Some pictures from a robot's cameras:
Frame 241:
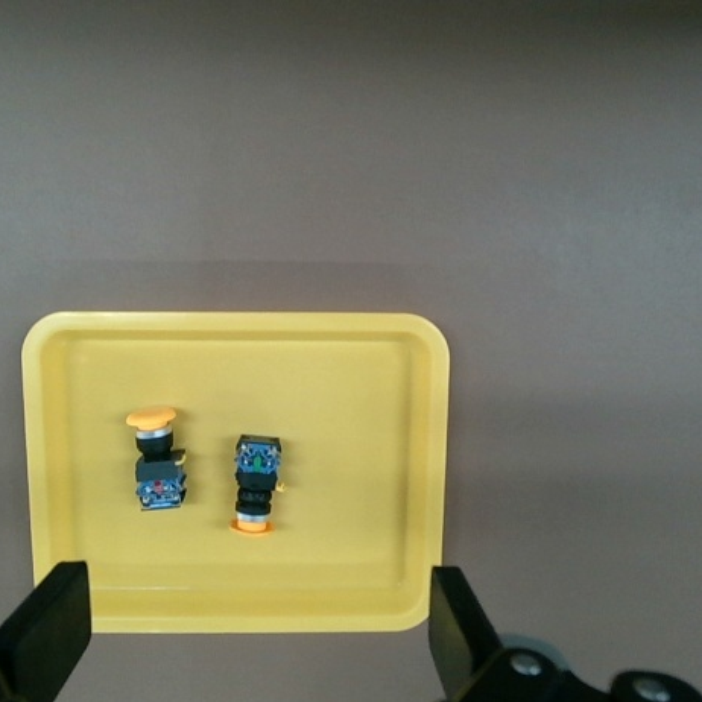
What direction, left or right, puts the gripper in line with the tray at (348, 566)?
Right.
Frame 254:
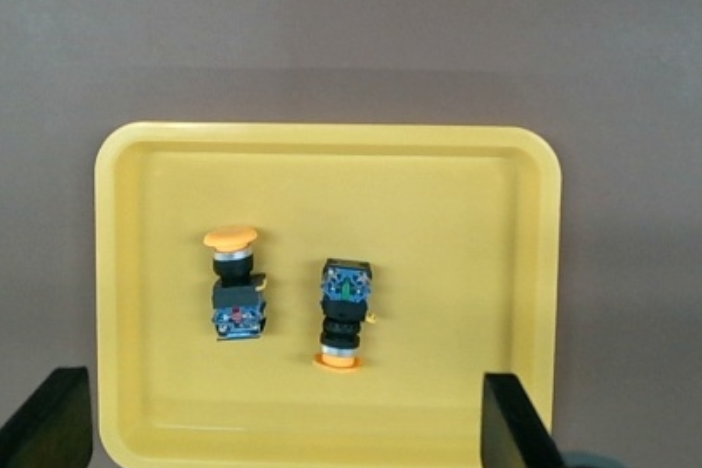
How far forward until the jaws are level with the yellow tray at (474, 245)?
Approximately 33.8 centimetres.
